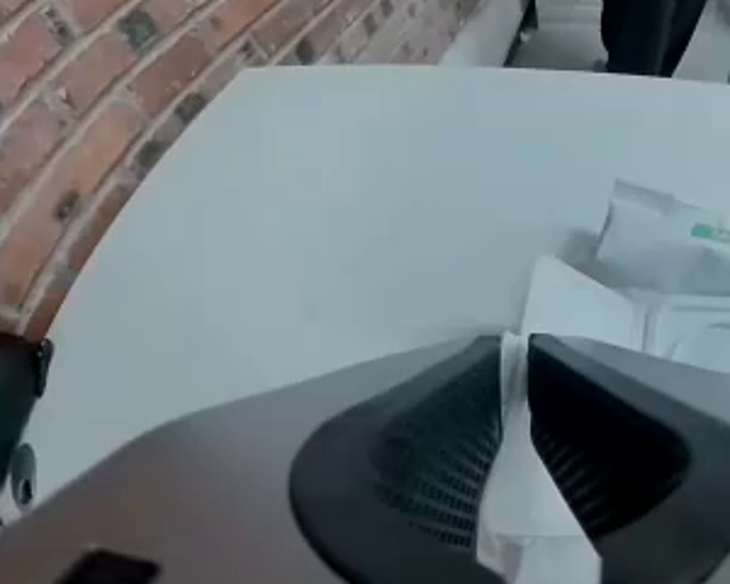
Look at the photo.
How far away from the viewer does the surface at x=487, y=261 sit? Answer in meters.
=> I'd say 0.190 m.
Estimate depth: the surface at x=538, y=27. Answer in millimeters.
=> 1242 mm, roughly.
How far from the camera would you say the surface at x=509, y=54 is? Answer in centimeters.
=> Close to 120.5 cm.
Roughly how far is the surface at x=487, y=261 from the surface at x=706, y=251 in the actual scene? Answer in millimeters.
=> Looks like 110 mm.
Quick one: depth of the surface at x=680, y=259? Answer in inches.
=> Roughly 4.2 in.
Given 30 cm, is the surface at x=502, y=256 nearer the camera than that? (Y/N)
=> Y
